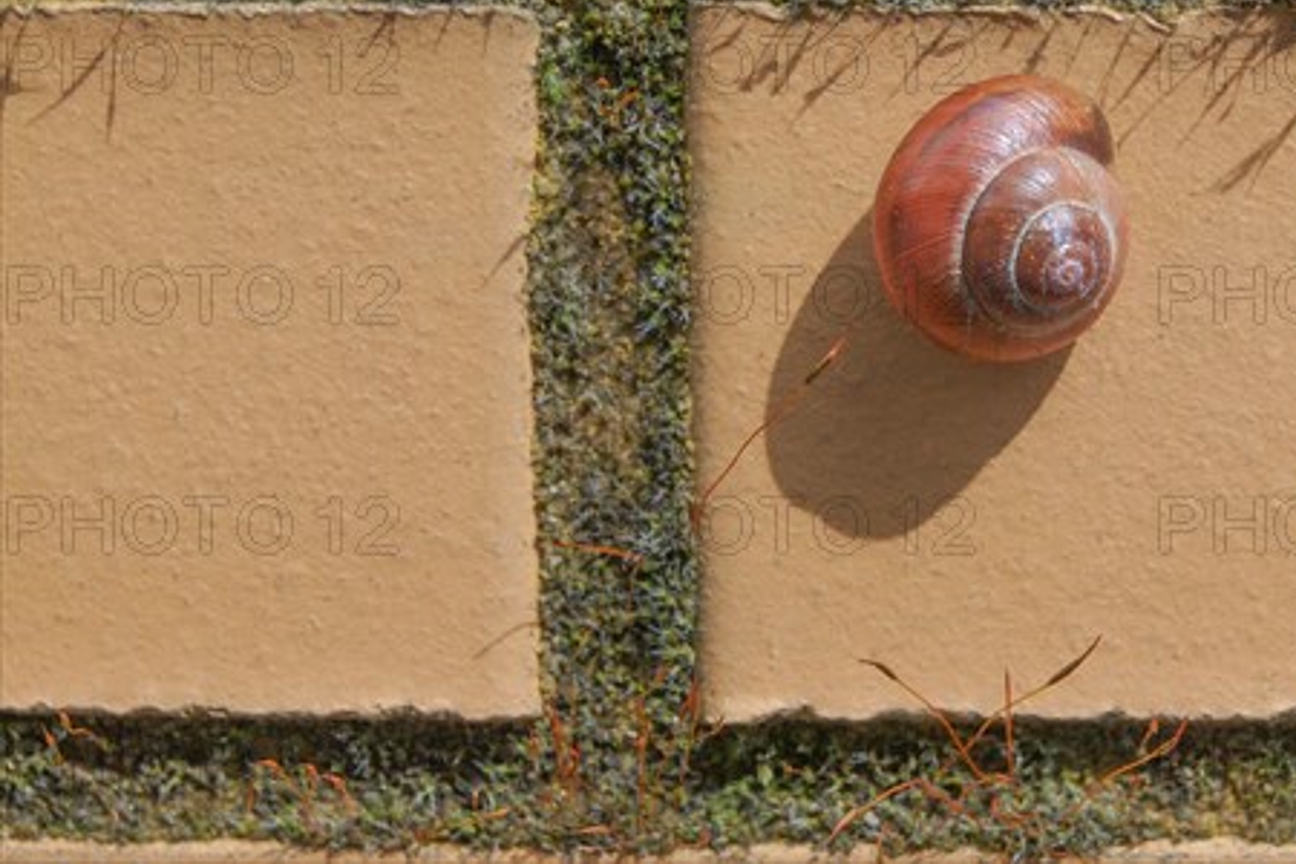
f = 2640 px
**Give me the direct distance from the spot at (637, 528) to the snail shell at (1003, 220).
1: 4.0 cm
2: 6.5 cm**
1

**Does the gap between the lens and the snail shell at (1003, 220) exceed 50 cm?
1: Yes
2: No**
2

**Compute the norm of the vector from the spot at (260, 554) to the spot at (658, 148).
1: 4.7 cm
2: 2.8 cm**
1

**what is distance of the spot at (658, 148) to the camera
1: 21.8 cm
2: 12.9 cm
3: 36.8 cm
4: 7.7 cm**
1

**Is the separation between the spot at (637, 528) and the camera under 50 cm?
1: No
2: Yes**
2

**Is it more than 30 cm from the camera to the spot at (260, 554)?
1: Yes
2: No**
2

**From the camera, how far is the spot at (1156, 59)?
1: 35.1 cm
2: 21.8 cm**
2

